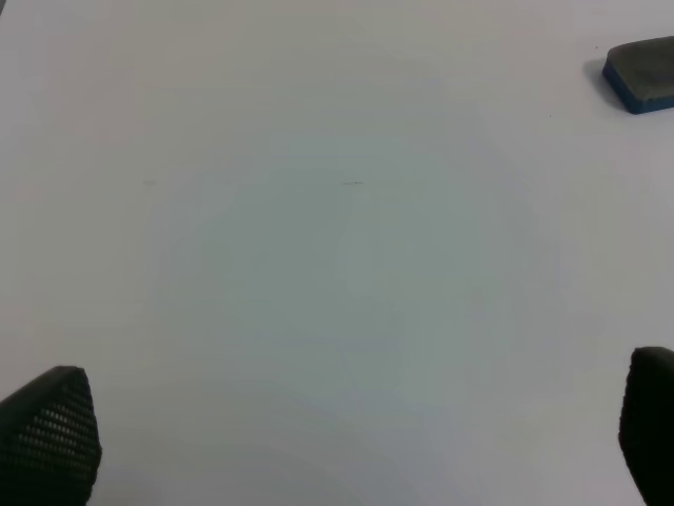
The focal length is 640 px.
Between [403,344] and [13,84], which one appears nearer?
[403,344]

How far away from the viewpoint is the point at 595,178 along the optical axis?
1.505ft

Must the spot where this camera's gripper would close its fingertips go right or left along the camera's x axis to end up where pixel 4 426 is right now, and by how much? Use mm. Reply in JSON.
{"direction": "left", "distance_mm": 52}

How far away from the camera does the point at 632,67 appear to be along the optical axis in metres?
0.50

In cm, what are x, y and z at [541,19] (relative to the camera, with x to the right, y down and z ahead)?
(17.4, -20.3, 55.9)

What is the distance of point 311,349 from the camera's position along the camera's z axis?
384 mm

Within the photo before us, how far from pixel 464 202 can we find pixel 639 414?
34.1cm

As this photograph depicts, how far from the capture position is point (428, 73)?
0.52m

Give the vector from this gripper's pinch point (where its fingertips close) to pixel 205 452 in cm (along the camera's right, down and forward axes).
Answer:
(-7.6, 7.9, 23.1)

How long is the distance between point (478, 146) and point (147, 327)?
266 millimetres

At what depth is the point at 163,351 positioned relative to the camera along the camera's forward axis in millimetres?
384

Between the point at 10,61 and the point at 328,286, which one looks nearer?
the point at 328,286

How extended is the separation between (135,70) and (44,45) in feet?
0.28

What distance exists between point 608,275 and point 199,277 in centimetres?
26.1

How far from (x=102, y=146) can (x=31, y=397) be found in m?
0.41

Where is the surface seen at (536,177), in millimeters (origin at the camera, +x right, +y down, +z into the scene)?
(140, -55, 460)

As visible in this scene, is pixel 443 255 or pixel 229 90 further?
pixel 229 90

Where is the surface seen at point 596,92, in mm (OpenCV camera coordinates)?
(201, -127, 508)

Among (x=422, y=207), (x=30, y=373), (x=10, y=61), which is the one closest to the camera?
(x=30, y=373)

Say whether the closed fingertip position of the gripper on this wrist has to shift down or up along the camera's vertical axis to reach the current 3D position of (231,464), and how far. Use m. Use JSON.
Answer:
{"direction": "down", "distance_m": 0.085}

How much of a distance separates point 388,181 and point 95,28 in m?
0.30

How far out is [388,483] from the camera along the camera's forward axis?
342mm

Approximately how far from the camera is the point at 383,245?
427 mm

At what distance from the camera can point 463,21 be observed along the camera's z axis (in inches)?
21.94

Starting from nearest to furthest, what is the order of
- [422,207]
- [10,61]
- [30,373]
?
[30,373] < [422,207] < [10,61]

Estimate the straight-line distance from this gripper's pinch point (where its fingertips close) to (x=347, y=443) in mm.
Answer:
245

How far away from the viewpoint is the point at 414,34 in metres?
0.55
